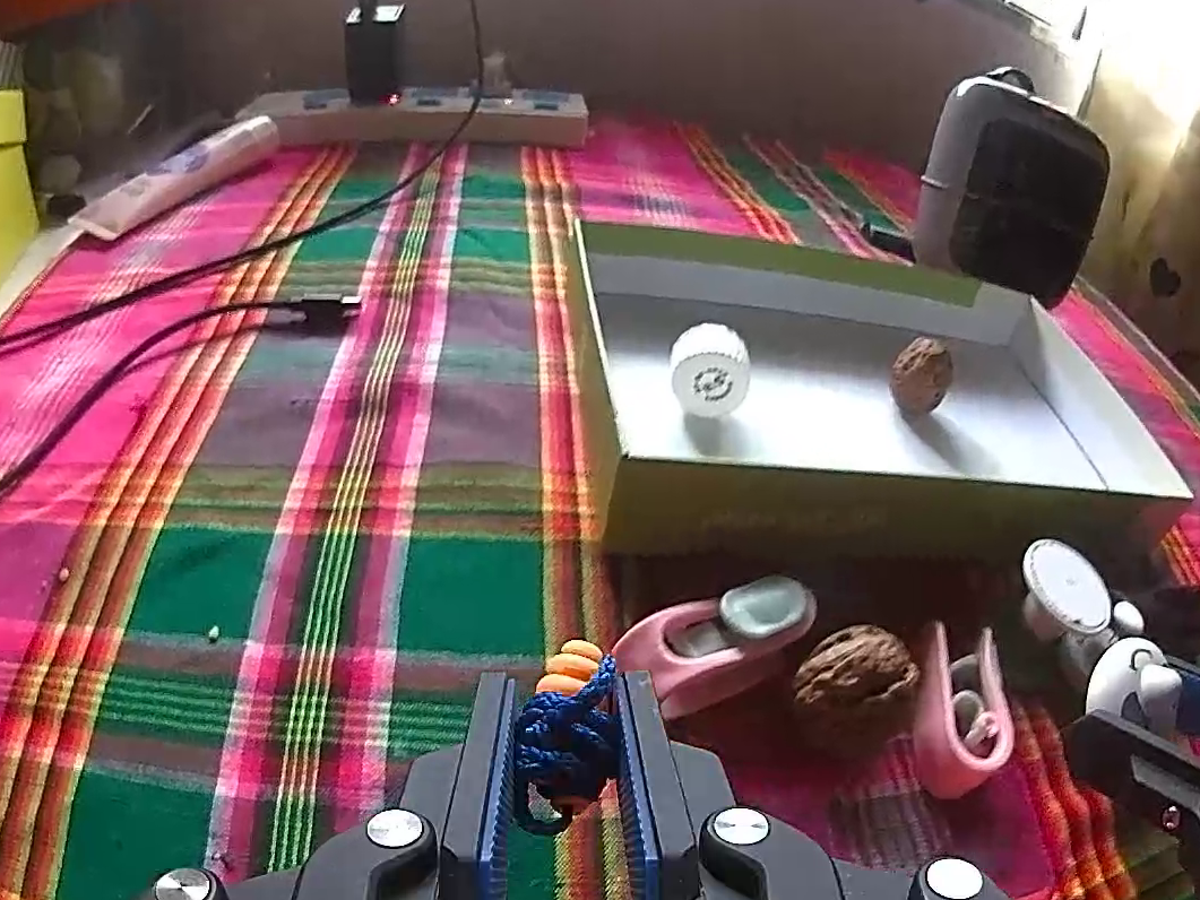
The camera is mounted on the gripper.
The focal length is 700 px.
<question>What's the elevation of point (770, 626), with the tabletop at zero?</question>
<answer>around 22 millimetres</answer>
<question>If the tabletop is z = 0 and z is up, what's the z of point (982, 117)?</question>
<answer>around 108 millimetres</answer>
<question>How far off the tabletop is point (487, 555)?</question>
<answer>around 0 millimetres</answer>
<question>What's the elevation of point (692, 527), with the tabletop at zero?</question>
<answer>around 16 millimetres</answer>
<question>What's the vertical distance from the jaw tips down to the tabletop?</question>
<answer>around 27 millimetres</answer>
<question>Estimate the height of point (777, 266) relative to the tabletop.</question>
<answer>around 25 millimetres</answer>
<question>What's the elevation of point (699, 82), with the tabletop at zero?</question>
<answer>around 30 millimetres</answer>
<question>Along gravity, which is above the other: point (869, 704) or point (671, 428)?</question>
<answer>point (869, 704)</answer>
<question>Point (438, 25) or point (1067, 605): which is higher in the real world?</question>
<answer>point (438, 25)</answer>
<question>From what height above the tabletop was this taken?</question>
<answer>around 146 millimetres</answer>
